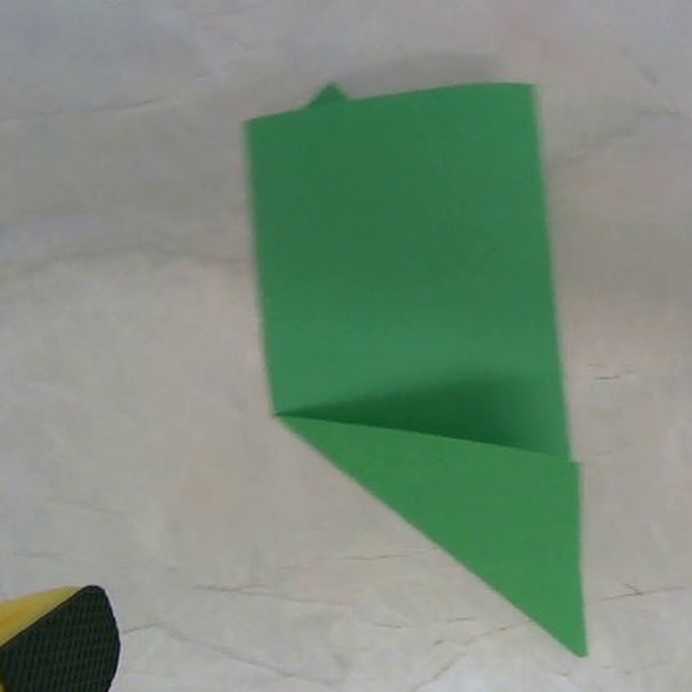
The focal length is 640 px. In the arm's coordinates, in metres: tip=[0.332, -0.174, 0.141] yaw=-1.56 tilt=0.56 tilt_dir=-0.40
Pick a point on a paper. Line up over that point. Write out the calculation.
Paper: pixel (407, 327)
Going straight down, the gripper lands at: (334, 504)
Offset right in the picture ≈ 0.025 m
Offset up in the picture ≈ 0.059 m
Picture right, in the arm's axes = (cos(yaw), sin(yaw)) = (cos(-1.56), sin(-1.56)) = (0.011, -1.000)
Picture up, in the arm's axes = (-sin(yaw), cos(yaw)) = (1.000, 0.011)
Move = offset right · picture right + offset up · picture up = 0.025 · (0.011, -1.000) + 0.059 · (1.000, 0.011) = (0.059, -0.024) m
New position = tip + move = (0.332, -0.174) + (0.059, -0.024) = (0.391, -0.198) m
Length of the move = √(0.059² + (-0.024)²) = 0.064 m
Lined up before moving (within 0.02 m)? 0.064 ≥ 0.02, so no
